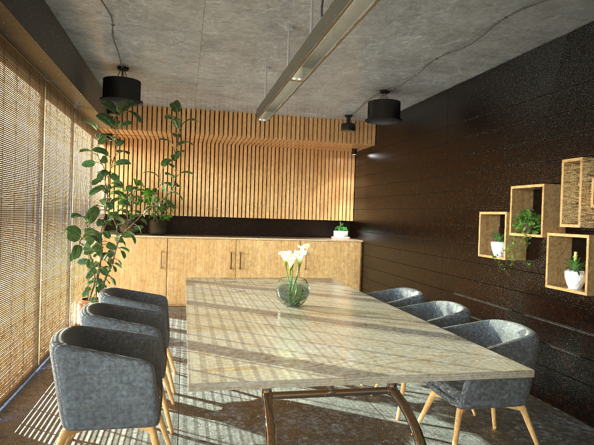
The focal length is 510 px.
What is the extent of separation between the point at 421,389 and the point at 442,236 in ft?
7.94

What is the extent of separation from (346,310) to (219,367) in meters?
1.87

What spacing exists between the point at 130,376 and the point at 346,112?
259 inches

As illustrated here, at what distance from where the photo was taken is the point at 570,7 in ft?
13.9

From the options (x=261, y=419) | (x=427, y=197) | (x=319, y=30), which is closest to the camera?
(x=319, y=30)

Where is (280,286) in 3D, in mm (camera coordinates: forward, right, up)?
(4390, -141, -547)

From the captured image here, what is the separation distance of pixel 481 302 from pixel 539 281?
105cm

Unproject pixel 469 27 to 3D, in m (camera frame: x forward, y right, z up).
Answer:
(4.73, 1.59, 1.79)

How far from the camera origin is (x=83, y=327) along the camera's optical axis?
3489 mm

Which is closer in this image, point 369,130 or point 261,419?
point 261,419

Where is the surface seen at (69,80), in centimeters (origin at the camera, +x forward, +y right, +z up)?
(543, -240, 150)

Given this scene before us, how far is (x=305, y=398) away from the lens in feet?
15.8

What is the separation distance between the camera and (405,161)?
8.21 meters

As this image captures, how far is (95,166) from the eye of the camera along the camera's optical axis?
8.53 m

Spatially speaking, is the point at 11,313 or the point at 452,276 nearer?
the point at 11,313

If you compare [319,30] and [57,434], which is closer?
[319,30]

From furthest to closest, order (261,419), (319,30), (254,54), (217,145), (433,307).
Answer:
1. (217,145)
2. (254,54)
3. (433,307)
4. (261,419)
5. (319,30)

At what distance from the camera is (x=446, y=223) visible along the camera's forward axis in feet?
22.6

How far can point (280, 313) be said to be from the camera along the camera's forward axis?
4106 millimetres

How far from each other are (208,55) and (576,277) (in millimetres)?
4353

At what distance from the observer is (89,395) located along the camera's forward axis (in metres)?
3.00

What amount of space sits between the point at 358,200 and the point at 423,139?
9.74 feet

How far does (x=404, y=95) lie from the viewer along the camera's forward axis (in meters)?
7.43
